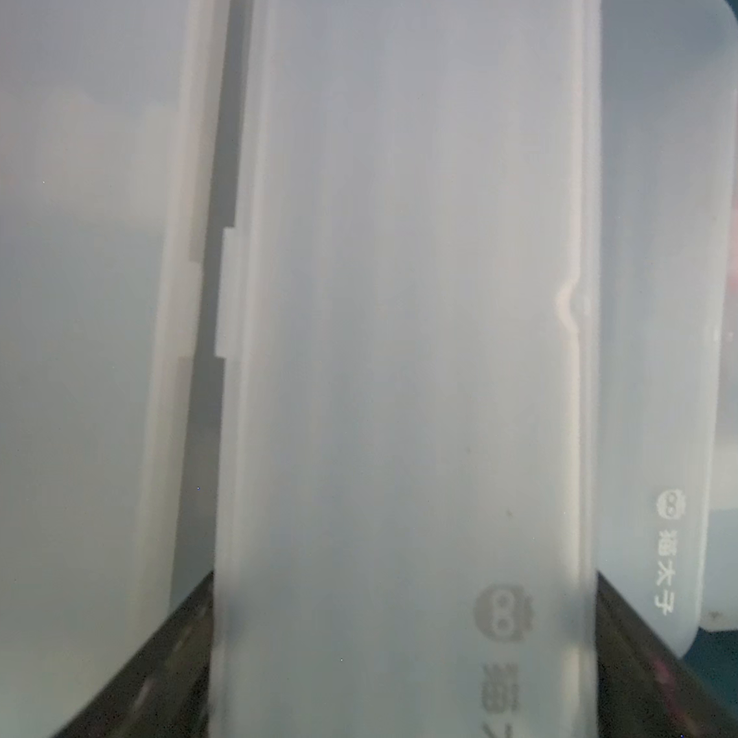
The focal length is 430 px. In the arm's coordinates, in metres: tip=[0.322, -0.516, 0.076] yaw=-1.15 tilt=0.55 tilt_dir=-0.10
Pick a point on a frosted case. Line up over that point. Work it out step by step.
Frosted case: at (407, 305)
Spot straight below the gripper: (393, 576)
Gap right in the picture ≈ -0.003 m
Gap up in the picture ≈ 0.057 m
Picture right, in the arm's axes = (cos(yaw), sin(yaw)) = (cos(-1.15), sin(-1.15)) = (0.408, -0.913)
Picture up, in the arm's axes = (-sin(yaw), cos(yaw)) = (0.913, 0.408)
Move = gap right · picture right + gap up · picture up = -0.003 · (0.408, -0.913) + 0.057 · (0.913, 0.408) = (0.051, 0.026) m
New position = tip + move = (0.322, -0.516) + (0.051, 0.026) = (0.373, -0.490) m
Length of the move = √(0.051² + 0.026²) = 0.057 m
Lined up to begin with (within 0.02 m)? 0.057 ≥ 0.02, so no
